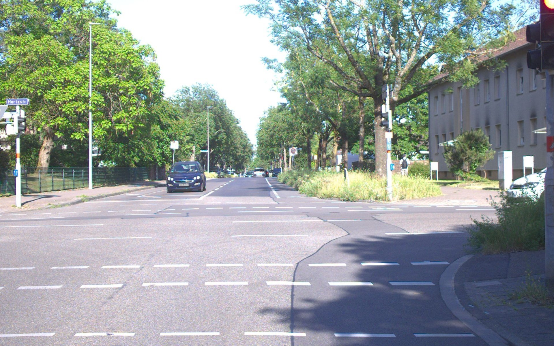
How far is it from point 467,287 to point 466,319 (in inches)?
84.9

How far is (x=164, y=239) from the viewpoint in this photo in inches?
710

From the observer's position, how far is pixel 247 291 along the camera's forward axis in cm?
1073

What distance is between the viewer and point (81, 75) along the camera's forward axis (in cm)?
5098

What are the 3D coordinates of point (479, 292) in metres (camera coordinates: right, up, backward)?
(2.26, -1.36, -10.95)

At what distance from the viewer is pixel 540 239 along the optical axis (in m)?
14.0

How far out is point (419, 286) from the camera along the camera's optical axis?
11436 mm

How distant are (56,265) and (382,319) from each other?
6.11 metres

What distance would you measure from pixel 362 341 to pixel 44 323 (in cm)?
291

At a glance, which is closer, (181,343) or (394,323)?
(181,343)

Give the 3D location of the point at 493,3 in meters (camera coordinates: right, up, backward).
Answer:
(8.27, 6.23, -37.38)

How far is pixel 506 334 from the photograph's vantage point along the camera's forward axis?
333 inches

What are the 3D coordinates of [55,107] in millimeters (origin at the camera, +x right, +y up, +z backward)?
(-11449, 3219, -51499)

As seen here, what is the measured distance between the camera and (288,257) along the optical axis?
47.9ft

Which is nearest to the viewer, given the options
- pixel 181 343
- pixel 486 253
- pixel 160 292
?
pixel 181 343

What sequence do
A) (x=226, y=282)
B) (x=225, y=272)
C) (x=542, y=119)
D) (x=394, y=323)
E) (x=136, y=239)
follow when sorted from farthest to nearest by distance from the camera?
(x=542, y=119), (x=136, y=239), (x=225, y=272), (x=226, y=282), (x=394, y=323)

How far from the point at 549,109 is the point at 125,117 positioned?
2210cm

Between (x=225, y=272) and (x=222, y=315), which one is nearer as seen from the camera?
(x=222, y=315)

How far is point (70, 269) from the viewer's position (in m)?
13.3

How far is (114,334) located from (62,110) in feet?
161

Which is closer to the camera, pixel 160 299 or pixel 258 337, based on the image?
pixel 258 337

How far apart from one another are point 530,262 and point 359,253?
2.85 metres

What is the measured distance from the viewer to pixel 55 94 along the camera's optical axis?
5002 cm
